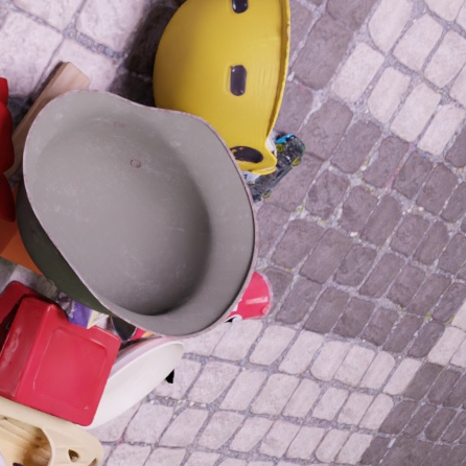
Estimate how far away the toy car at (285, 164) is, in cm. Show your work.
Endpoints: (296, 135), (254, 201)
Actual span ≈ 10.3 cm
Span in the image = sqrt((296 - 254)^2 + (201 - 135)^2) = 78 px
Focal length ≈ 960 px
Distance = focal length * actual span / span in the image = 960 * 10.3 / 78 = 126.8 cm
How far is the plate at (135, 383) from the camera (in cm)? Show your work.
Endpoints: (86, 427), (184, 350)
Actual span ≈ 16.8 cm
Span in the image = sqrt((184 - 86)^2 + (427 - 350)^2) = 125 px
Distance = focal length * actual span / span in the image = 960 * 16.8 / 125 = 129.0 cm
